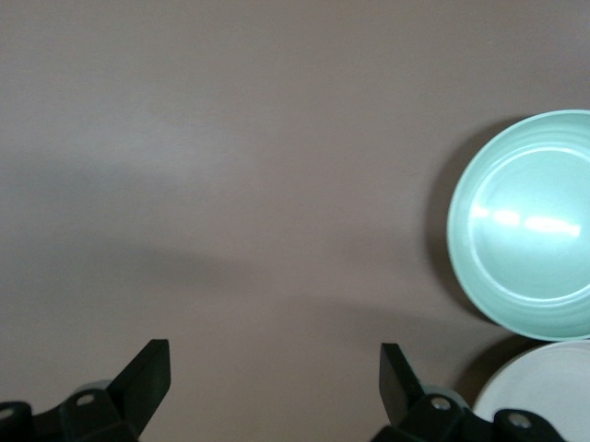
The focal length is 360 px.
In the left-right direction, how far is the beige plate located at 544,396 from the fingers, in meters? From here, 0.241 metres right.
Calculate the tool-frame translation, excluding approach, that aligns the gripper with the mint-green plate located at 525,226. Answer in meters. The gripper should go 0.217 metres right and 0.046 metres up.
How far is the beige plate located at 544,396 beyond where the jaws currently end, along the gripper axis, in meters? It's 0.159 metres.
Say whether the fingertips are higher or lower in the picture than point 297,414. In the picture, the fingertips appear higher than point 297,414.
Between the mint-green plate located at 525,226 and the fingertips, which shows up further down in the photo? The fingertips are further down in the photo.
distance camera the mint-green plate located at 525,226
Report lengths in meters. Roughly 0.322 metres.
